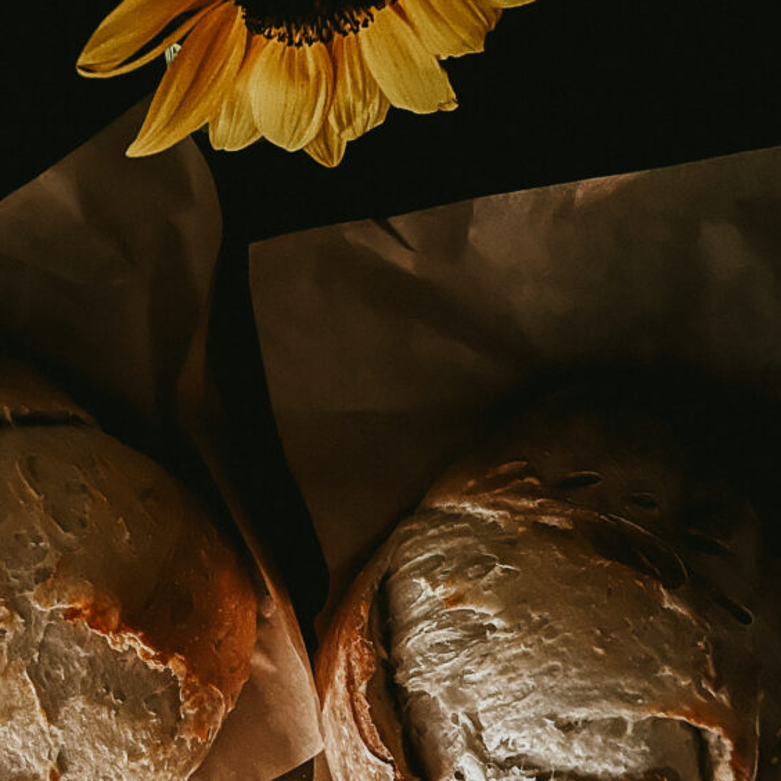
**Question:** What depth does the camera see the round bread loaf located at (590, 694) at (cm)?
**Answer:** approx. 47.9 centimetres

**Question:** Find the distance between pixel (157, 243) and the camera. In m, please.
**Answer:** approx. 0.558 metres

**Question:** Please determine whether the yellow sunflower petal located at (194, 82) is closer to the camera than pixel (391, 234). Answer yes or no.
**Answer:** yes

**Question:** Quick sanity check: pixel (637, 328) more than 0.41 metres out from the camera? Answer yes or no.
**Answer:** yes

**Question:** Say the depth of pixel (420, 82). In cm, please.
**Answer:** approx. 44.7 centimetres

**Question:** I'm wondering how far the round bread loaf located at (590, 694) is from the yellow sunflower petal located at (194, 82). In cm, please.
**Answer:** approx. 25.1 centimetres

